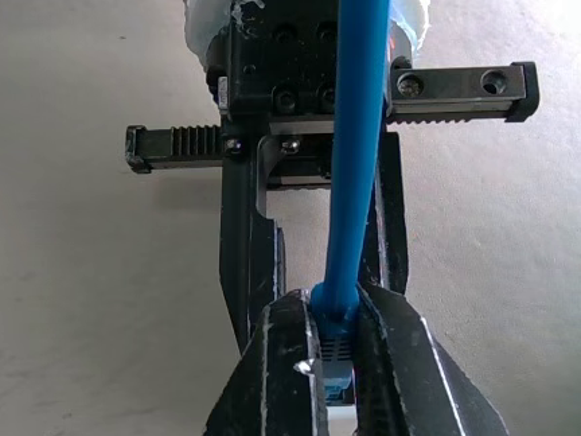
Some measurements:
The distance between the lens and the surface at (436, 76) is 137 mm.
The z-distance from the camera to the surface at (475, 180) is 186 mm.
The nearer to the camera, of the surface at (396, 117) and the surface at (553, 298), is the surface at (396, 117).
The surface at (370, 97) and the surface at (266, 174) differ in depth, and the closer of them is the surface at (370, 97).
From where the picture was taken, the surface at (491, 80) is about 139 mm away.
